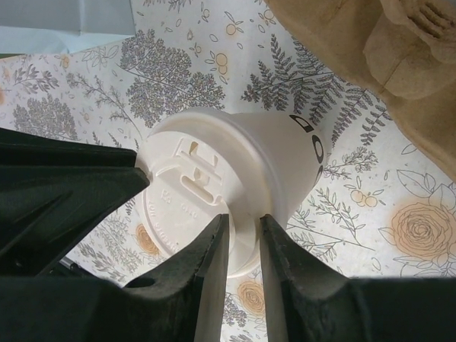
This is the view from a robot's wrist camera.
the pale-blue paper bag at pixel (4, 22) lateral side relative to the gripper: left
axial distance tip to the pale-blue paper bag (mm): 136
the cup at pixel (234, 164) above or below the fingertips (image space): above
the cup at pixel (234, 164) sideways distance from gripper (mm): 4 to the left
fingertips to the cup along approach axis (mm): 13
